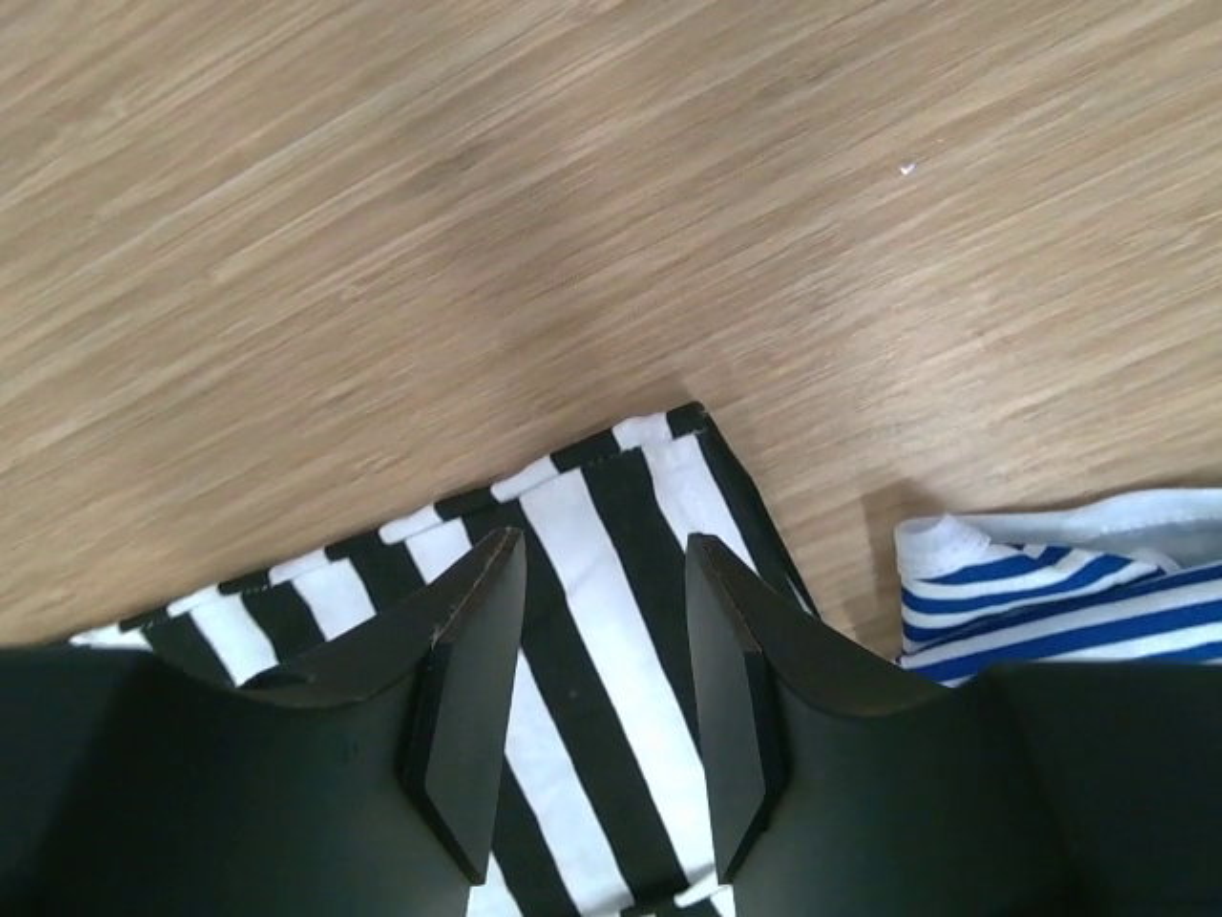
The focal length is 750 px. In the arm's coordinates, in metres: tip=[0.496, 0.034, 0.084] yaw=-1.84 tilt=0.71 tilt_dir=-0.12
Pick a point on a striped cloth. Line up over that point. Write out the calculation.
Striped cloth: at (600, 835)
Spot straight below the gripper: (633, 483)
Offset right in the image ≈ -0.010 m
Offset up in the image ≈ -0.117 m
Image right, in the arm's axes = (cos(yaw), sin(yaw)) = (cos(-1.84), sin(-1.84)) = (-0.266, -0.964)
Image up, in the arm's axes = (-sin(yaw), cos(yaw)) = (0.964, -0.266)
Move = offset right × image right + offset up × image up = -0.010 × (-0.266, -0.964) + (-0.117) × (0.964, -0.266) = (-0.110, 0.041) m
New position = tip + move = (0.496, 0.034) + (-0.110, 0.041) = (0.386, 0.075) m
Distance to move = √((-0.110)² + 0.041²) = 0.117 m
Already lined up (within 0.02 m)? 0.117 ≥ 0.02, so no
